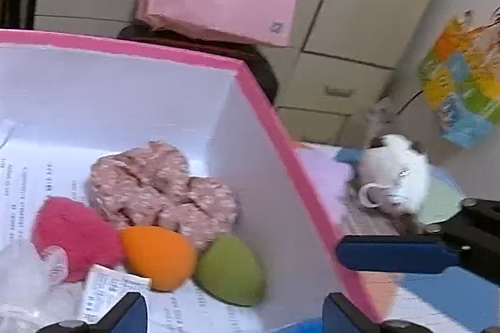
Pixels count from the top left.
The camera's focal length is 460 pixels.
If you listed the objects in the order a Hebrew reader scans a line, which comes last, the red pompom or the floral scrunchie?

the red pompom

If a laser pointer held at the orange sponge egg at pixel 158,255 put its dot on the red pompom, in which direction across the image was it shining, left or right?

left

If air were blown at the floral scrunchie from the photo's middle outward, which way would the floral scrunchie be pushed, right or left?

left

